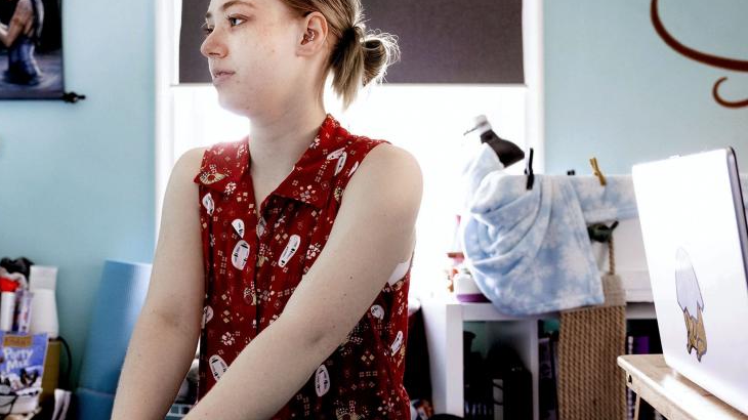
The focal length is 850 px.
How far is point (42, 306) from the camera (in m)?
2.604
